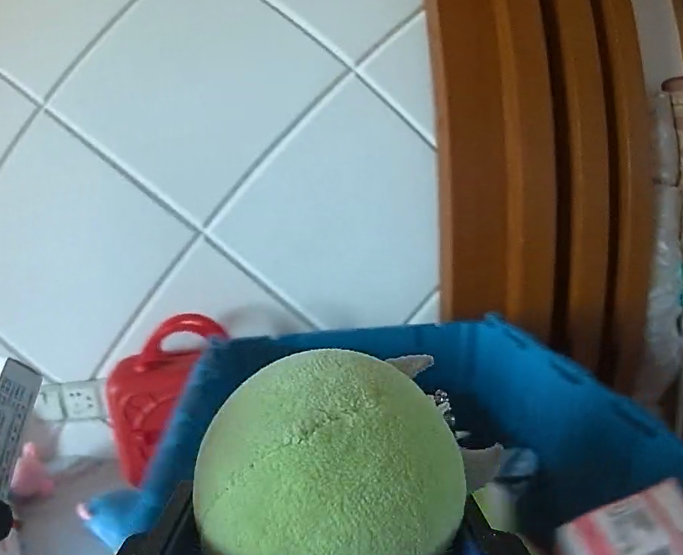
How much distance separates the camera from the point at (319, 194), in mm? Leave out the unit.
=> 850
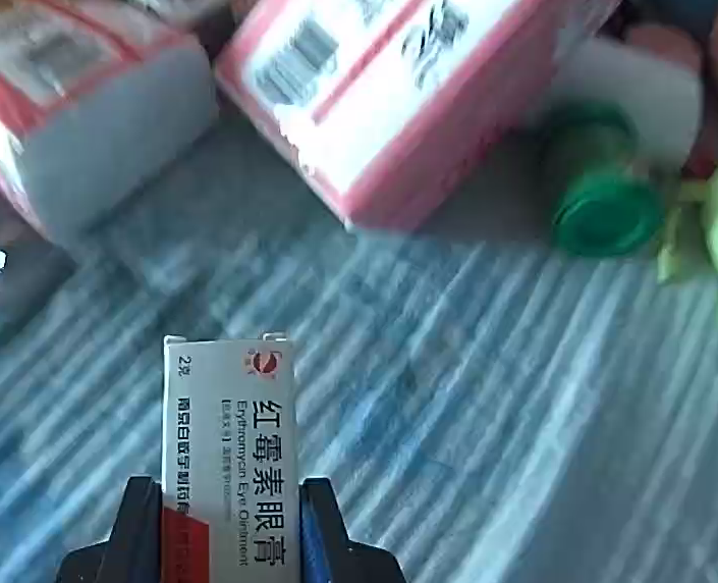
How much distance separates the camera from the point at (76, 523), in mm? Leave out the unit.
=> 163
